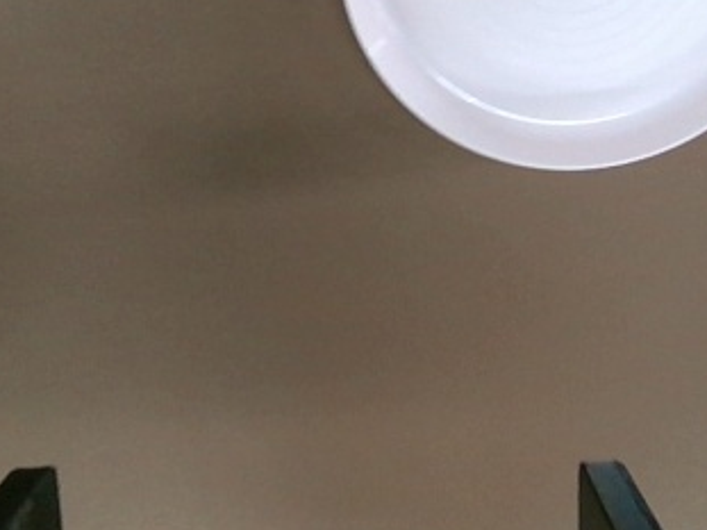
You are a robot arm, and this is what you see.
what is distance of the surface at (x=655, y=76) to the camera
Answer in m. 0.36 m
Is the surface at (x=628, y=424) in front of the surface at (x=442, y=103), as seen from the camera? No
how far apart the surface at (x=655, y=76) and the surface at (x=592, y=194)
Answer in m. 0.06 m
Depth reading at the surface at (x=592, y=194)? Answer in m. 0.39 m
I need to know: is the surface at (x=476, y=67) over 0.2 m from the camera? Yes
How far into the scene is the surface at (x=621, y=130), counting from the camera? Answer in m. 0.36 m
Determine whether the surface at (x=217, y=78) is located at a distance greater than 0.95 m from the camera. No
